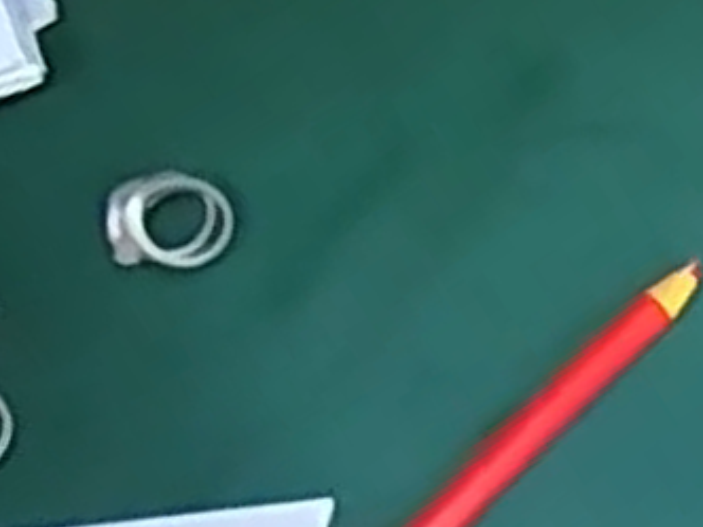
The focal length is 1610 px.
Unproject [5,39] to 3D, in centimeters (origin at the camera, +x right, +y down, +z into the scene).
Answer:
(-7.9, -5.1, 39.3)

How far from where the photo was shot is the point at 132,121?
39.3cm

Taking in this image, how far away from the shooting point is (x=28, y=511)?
36.4 centimetres

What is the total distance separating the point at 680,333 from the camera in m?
0.351

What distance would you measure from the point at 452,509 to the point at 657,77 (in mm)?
114

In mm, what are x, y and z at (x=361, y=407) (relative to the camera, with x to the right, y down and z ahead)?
(2, 32, 360)

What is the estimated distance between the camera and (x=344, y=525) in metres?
0.351

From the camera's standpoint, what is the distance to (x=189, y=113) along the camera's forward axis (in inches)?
15.39

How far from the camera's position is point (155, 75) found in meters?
0.397

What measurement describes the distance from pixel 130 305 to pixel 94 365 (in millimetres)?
16

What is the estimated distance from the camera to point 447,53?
385 millimetres

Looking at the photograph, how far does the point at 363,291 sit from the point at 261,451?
0.043 meters

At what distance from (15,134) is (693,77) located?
6.30 inches

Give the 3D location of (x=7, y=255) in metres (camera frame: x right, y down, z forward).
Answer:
(-0.077, -0.002, 0.385)

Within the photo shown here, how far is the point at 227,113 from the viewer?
0.389 meters

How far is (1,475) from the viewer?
0.367m
